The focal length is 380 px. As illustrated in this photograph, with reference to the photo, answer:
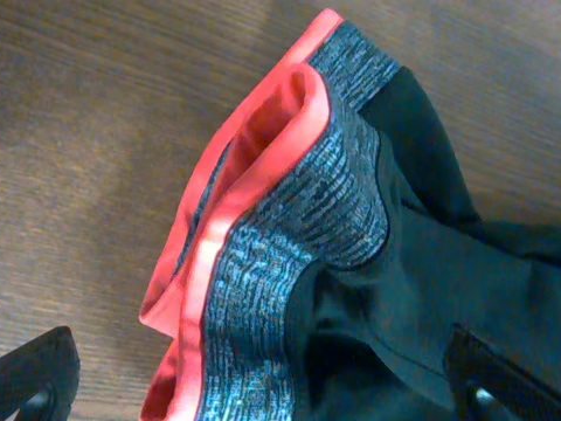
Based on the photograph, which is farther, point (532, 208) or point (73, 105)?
point (532, 208)

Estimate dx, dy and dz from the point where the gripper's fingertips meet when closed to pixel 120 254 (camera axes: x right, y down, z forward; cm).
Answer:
(-6.8, -1.4, 7.5)

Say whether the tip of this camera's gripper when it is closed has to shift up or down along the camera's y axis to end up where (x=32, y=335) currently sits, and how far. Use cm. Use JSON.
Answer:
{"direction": "down", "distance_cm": 2.0}

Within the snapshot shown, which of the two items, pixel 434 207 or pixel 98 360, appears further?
pixel 434 207

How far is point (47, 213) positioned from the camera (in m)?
0.162

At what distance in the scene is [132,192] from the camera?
173mm

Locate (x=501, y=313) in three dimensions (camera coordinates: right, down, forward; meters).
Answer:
(0.123, 0.058, 0.215)

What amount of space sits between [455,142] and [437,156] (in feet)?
0.082

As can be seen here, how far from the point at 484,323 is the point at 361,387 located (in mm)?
78

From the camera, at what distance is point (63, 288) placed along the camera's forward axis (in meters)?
0.162

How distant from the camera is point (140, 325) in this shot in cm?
17.1

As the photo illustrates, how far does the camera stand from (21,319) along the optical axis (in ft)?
0.514

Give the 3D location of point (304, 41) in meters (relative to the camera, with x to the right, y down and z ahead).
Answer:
(0.012, -0.084, 0.190)

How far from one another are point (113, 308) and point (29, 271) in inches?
1.53

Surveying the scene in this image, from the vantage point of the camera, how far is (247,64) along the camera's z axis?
194 mm

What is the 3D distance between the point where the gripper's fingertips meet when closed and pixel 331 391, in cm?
10.9

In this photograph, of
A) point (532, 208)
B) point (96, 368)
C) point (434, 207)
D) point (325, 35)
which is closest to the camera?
point (96, 368)

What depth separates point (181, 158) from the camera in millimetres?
181

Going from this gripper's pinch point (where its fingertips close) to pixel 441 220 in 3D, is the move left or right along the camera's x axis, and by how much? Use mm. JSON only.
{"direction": "right", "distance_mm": 95}

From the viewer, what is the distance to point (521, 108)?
247 millimetres

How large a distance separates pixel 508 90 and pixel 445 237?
0.111 metres

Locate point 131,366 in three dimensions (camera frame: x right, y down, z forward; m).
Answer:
(-0.068, 0.071, 0.169)

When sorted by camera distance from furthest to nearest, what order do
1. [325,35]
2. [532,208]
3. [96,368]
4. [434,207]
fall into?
[532,208]
[434,207]
[325,35]
[96,368]

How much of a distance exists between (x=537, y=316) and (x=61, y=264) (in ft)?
0.835

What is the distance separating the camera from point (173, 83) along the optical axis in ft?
0.596

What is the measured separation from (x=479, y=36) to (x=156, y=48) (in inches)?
7.71
